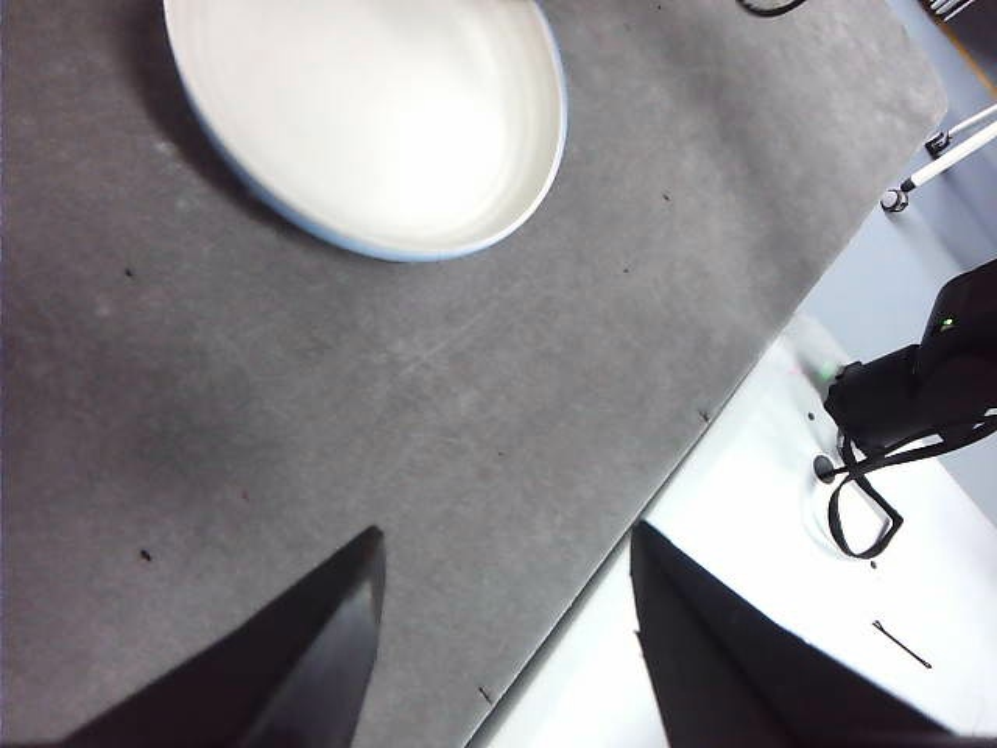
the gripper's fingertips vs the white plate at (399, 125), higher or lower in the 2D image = lower
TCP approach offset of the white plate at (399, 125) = 0.323 m
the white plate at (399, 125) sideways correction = 0.064 m to the left
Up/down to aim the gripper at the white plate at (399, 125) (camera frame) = up
